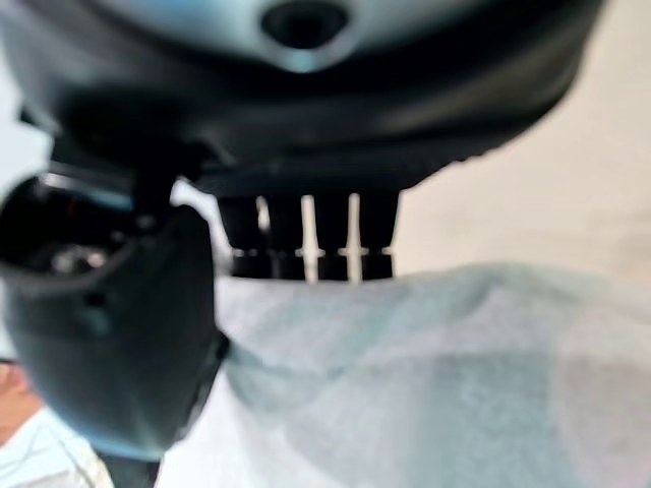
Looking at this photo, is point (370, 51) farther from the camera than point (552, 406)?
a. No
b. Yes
a.
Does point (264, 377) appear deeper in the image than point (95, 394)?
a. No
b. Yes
b.
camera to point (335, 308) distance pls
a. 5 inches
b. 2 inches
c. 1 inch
a.
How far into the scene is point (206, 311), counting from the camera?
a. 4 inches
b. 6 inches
a.
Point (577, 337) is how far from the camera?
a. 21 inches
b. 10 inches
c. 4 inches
c.
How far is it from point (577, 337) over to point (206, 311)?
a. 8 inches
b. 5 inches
b.
